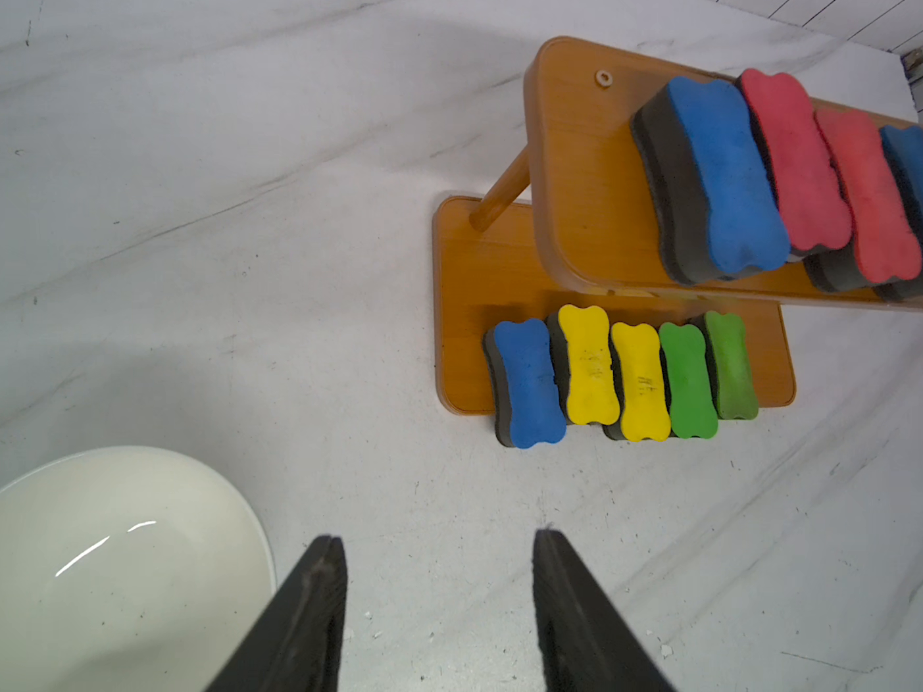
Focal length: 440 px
| L/R offset from the jaws to the red eraser at [815, 216] | 0.145 m right |
| lateral and vertical gripper move to the white bowl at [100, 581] | 0.154 m left, then 0.117 m down |
| L/R offset from the jaws to the blue eraser at [530, 421] | 0.059 m right |
